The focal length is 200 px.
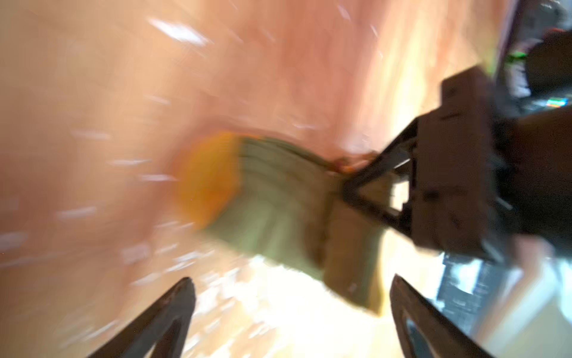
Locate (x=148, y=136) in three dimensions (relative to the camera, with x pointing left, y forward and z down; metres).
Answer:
(0.103, 0.145, -0.024)

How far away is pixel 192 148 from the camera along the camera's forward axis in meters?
0.153

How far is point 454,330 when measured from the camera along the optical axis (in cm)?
6.4

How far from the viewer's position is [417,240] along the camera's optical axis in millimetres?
80

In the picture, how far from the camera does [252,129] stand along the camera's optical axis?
16.4 centimetres

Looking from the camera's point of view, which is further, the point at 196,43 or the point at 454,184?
the point at 196,43

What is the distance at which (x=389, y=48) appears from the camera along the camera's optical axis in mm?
195

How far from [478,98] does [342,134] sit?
0.115 m

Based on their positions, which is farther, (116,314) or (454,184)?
(116,314)

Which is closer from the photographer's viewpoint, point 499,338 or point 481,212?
point 481,212

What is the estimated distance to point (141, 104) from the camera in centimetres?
14.4

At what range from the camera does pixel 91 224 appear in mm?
137

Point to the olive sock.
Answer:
[278, 198]

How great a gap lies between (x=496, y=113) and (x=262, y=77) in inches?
5.67

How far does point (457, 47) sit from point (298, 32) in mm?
180

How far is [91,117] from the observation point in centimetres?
13.6

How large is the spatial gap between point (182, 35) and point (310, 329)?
0.249 metres

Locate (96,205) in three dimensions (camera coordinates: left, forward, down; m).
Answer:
(0.133, 0.138, 0.021)
